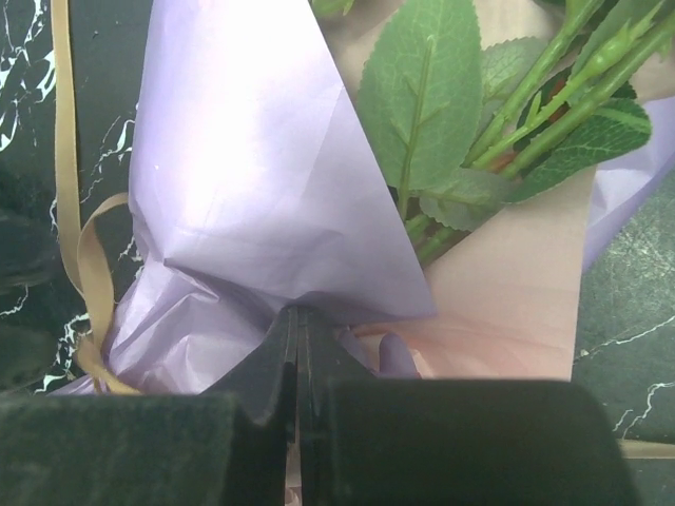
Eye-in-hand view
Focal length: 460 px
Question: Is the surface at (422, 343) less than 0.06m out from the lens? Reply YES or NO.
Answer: NO

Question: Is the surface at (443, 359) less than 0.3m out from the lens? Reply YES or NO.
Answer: YES

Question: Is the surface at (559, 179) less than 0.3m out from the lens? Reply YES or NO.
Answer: YES

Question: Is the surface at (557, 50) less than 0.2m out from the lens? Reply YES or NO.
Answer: YES

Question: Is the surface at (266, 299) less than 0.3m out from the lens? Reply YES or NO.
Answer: YES

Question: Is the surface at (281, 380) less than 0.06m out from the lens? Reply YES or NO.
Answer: NO

